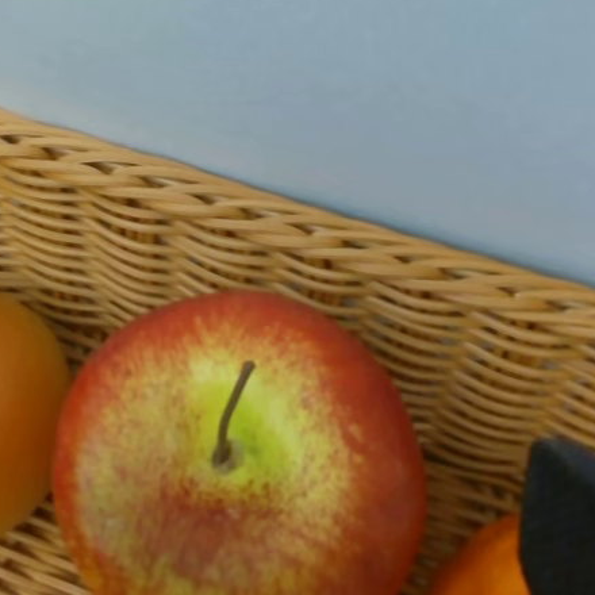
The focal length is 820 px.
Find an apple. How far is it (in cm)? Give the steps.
Pixel: (237, 455)
Opposite edges: (57, 443), (417, 443)
Apparent size = 417 − 57 = 360 px
Physical size ≈ 8.0 cm
Depth = focal length × physical size ÷ apparent size = 820 × 8.0 ÷ 360 = 18.2 cm
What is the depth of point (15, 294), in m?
0.240
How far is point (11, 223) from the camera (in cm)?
22.1
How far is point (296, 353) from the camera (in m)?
0.180
